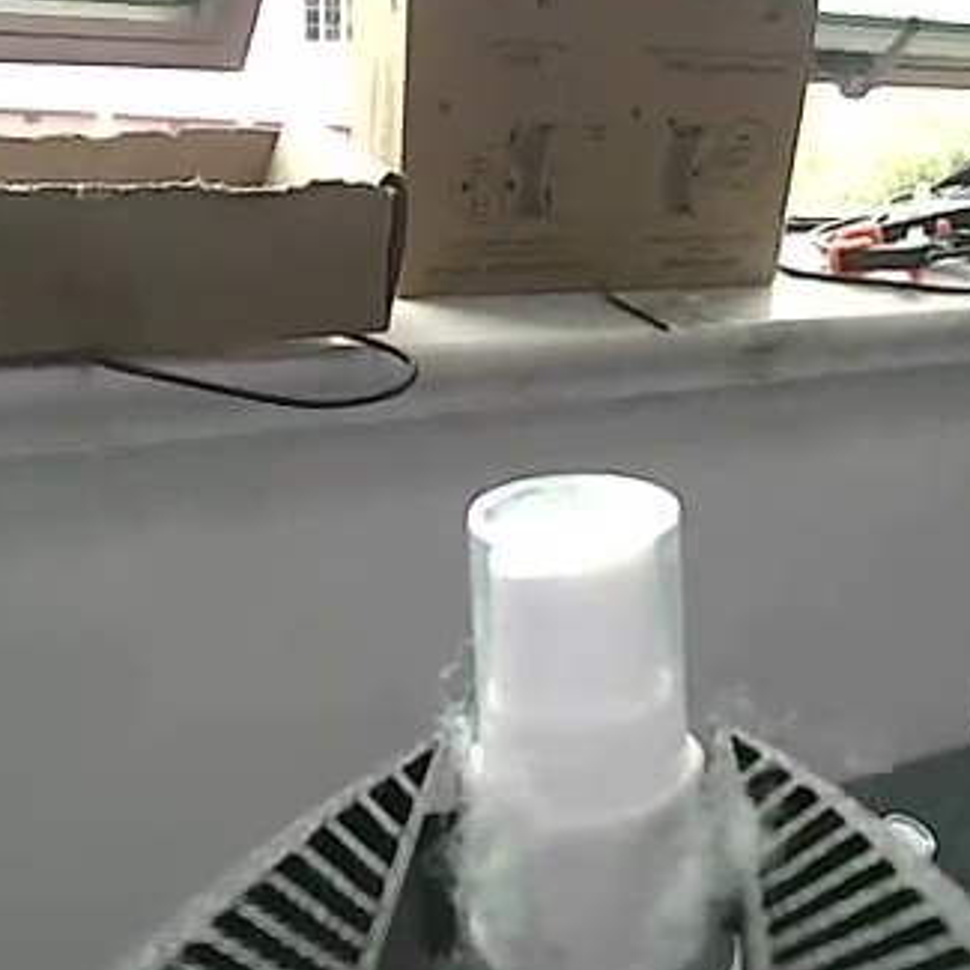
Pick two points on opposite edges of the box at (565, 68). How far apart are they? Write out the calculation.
Physical span ≈ 19.7 cm
Edges: (356, 68), (810, 68)
Apparent span = 810 - 356 = 454 px
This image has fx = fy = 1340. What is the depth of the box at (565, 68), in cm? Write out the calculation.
Distance = focal length * physical span / apparent span = 1340 * 19.7 / 454 = 58.1 cm
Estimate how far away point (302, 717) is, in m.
0.531
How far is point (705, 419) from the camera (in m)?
0.583
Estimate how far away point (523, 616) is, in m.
0.109
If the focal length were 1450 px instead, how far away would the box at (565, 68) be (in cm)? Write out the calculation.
Distance = focal length * physical span / apparent span = 1450 * 19.7 / 454 = 62.9 cm
